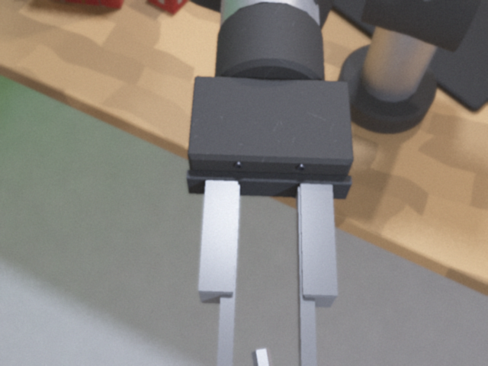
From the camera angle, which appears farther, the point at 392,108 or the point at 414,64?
the point at 392,108

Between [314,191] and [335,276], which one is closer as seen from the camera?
[335,276]

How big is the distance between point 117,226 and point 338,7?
75.0cm

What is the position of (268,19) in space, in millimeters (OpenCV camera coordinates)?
(15, -96, 325)

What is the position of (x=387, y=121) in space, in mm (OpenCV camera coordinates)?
(161, -69, 619)

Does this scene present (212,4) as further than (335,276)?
Yes

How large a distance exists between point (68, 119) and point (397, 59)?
3.329ft

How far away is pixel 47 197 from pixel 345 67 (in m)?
0.875

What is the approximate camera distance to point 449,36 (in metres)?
0.500

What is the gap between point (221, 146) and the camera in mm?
297

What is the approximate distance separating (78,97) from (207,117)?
40.1cm

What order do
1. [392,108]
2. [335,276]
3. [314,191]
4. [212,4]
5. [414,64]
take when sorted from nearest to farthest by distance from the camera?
[335,276] < [314,191] < [212,4] < [414,64] < [392,108]

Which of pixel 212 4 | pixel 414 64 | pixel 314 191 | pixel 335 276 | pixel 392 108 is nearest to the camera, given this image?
pixel 335 276

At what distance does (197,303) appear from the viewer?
1179 millimetres

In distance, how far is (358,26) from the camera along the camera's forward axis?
711 millimetres

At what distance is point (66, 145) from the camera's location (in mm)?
1348

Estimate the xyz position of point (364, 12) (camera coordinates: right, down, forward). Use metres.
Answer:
(0.113, -0.160, 0.518)

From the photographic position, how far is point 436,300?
119.4 centimetres

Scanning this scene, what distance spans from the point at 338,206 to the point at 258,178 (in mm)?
316

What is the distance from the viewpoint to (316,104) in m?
0.311

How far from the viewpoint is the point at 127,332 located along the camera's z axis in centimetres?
114.9

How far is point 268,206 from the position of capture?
128.6 centimetres

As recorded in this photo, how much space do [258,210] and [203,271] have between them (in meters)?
1.004
